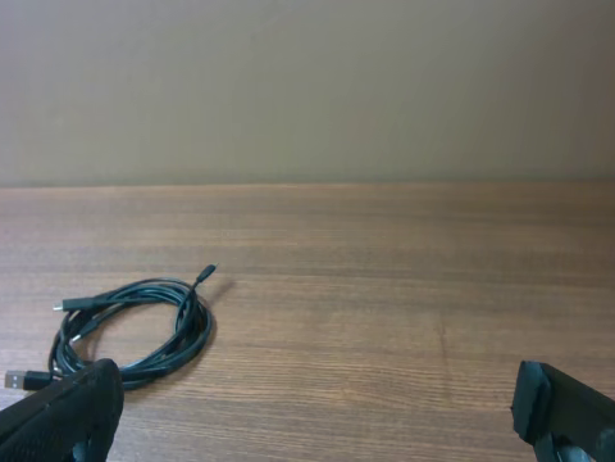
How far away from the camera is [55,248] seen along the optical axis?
0.507m

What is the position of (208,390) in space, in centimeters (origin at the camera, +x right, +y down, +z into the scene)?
(-7.2, 11.7, 30.7)

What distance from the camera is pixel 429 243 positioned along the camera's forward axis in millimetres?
458

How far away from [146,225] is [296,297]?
10.15 inches

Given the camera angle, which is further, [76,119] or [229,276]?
[76,119]

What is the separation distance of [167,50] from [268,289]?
36.9cm

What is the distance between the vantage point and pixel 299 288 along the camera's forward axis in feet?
1.325

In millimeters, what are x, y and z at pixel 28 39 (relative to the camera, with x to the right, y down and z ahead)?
(-379, -261, 577)

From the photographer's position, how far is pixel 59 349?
1.097 feet

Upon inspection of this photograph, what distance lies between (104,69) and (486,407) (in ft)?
2.017

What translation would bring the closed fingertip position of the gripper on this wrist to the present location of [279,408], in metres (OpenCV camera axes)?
(-0.023, 0.088, 0.193)

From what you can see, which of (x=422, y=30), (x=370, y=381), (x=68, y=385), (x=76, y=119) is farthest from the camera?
(x=76, y=119)

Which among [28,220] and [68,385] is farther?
[28,220]

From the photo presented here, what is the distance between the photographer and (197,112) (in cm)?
60.3

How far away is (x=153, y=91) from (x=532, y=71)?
51.5cm

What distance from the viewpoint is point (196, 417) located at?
0.288m

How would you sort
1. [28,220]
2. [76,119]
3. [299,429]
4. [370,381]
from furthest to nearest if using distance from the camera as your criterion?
[76,119], [28,220], [370,381], [299,429]

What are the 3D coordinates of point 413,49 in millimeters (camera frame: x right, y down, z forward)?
(137, -234, 528)

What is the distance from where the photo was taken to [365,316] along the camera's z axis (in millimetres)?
362

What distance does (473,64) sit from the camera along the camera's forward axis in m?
0.527

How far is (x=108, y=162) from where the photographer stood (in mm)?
661

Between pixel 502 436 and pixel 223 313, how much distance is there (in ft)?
0.791

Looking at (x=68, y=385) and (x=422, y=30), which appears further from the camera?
(x=422, y=30)

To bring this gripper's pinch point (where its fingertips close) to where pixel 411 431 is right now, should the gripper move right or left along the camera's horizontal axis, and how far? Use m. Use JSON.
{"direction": "right", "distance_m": 0.064}

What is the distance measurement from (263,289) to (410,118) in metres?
0.328

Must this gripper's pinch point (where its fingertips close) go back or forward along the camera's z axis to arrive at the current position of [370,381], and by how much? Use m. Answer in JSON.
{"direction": "forward", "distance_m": 0.206}

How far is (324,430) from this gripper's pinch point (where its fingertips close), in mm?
200
